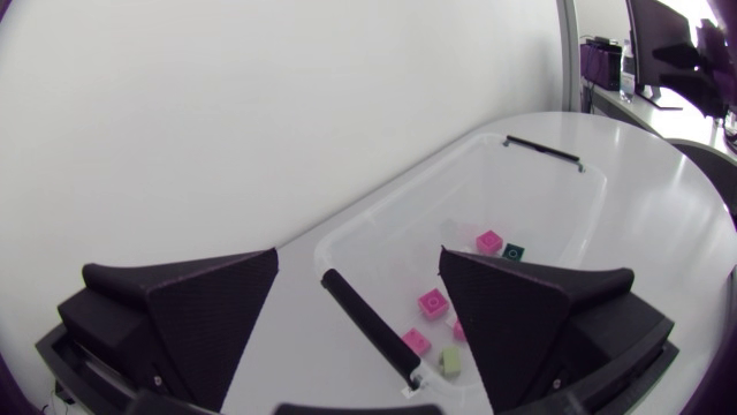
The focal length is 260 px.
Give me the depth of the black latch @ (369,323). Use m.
0.152 m

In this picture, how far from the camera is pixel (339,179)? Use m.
0.549 m

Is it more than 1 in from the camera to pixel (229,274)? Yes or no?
yes

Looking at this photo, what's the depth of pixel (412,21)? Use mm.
506 mm

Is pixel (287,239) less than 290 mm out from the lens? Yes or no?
no

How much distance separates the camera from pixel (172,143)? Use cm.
34.6 cm

